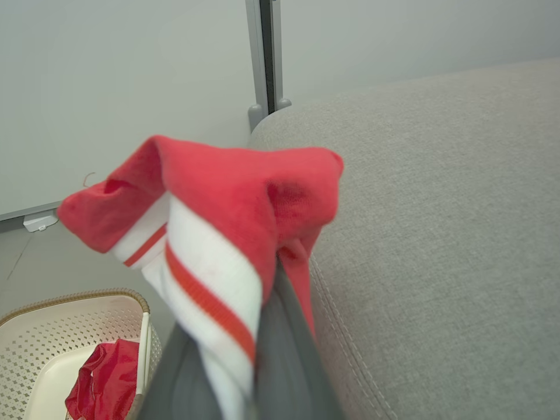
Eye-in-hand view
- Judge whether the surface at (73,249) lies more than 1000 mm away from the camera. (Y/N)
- N
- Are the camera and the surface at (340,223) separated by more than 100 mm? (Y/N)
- Y
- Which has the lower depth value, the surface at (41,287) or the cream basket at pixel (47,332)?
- the cream basket at pixel (47,332)
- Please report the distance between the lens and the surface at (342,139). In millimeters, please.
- approx. 364 mm
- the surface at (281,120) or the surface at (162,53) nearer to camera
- the surface at (281,120)
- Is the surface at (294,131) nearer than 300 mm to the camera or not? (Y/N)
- N
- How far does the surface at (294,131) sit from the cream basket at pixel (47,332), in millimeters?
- approx. 554 mm
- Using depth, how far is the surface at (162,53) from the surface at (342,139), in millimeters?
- approx. 494 mm
